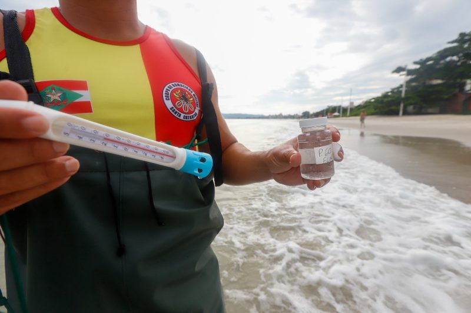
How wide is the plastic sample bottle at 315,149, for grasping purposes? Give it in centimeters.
5.1 cm
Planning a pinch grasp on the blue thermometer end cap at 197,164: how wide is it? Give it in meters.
0.031 m
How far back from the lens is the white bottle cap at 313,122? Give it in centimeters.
44.8 cm
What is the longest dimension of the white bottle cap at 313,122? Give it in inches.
1.7 in
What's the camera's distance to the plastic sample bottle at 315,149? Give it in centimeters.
43.7 cm
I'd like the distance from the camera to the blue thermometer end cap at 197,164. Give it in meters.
0.365 m
